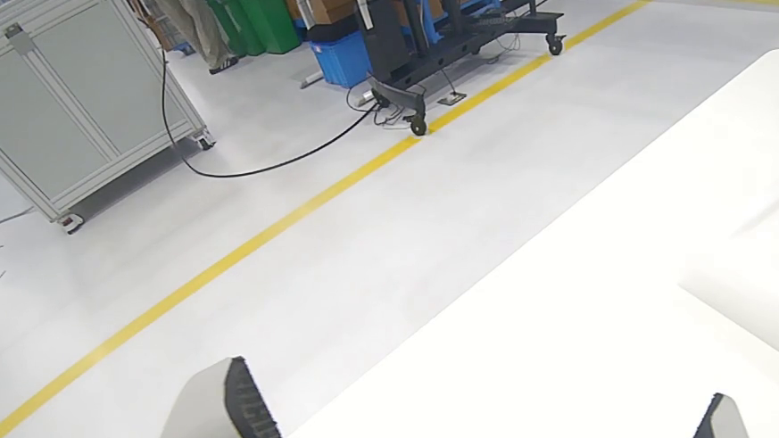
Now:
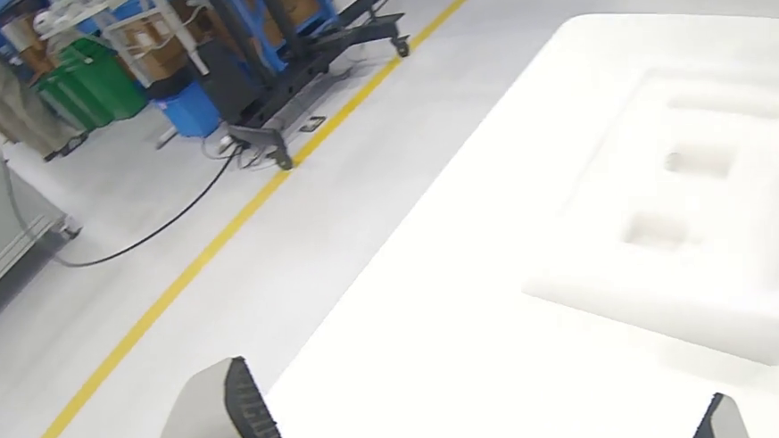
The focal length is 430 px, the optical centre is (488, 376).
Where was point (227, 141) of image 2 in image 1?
[368, 96]
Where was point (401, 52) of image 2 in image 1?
[553, 50]
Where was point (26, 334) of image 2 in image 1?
[144, 223]
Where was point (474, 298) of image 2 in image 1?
[652, 281]
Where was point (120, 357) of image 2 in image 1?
[227, 266]
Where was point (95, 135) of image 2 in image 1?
[245, 61]
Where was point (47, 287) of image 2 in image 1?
[173, 187]
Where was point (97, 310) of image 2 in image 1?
[215, 219]
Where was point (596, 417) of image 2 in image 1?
[768, 419]
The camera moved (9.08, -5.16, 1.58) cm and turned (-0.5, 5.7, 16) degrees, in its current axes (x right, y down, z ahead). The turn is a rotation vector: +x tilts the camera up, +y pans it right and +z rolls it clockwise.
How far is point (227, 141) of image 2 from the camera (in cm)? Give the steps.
In image 1: (368, 96)
Lens distortion: too large to triangulate
Depth ≈ 215.9 cm
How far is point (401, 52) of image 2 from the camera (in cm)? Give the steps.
In image 1: (553, 50)
Lens distortion: too large to triangulate
Depth ≈ 221.3 cm
